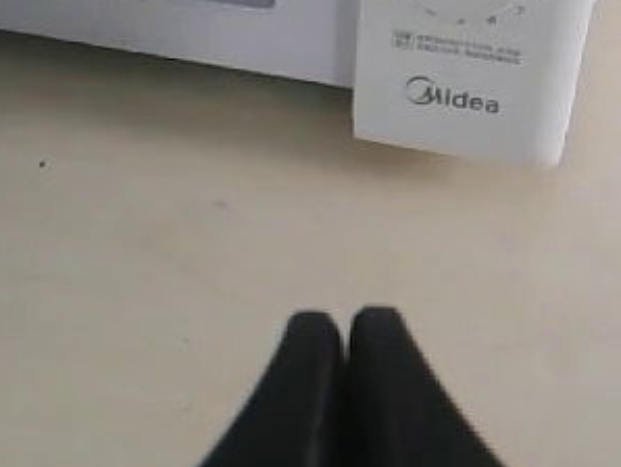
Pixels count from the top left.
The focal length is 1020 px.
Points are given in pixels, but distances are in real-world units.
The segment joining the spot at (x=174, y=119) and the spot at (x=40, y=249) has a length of nine centimetres.
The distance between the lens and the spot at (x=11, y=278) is thirty-seven centimetres.
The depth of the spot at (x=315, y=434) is nine centimetres.
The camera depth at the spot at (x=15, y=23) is forty-four centimetres.
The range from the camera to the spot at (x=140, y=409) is thirty-three centimetres.
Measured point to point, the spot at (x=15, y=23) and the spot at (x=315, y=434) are thirty-nine centimetres apart.
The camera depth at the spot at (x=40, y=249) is thirty-eight centimetres.
